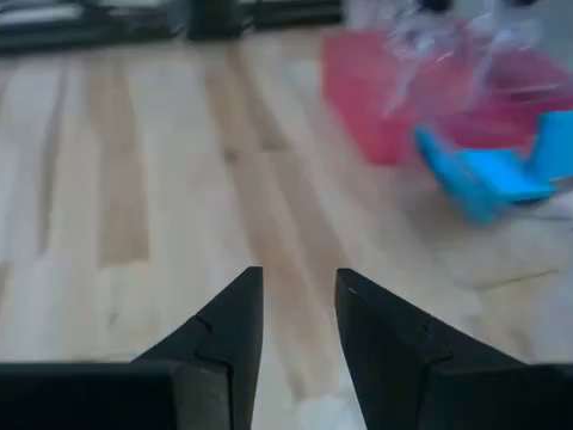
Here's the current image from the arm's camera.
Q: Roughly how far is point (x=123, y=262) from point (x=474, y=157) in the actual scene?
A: Measured point to point, point (x=123, y=262) and point (x=474, y=157) are 37.2 centimetres apart.
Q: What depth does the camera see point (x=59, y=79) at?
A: From where the picture was taken, point (x=59, y=79) is about 53.4 centimetres away.
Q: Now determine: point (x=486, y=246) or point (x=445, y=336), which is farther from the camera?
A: Seen from the camera, of point (x=486, y=246) and point (x=445, y=336) the further one is point (x=486, y=246).
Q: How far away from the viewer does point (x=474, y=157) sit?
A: The depth of point (x=474, y=157) is 42.3 centimetres.
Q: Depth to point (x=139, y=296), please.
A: The camera's distance to point (x=139, y=296) comes out to 32.2 centimetres.
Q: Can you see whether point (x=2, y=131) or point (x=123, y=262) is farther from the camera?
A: Ranking point (x=2, y=131) and point (x=123, y=262) by depth, the farther comes out as point (x=2, y=131).
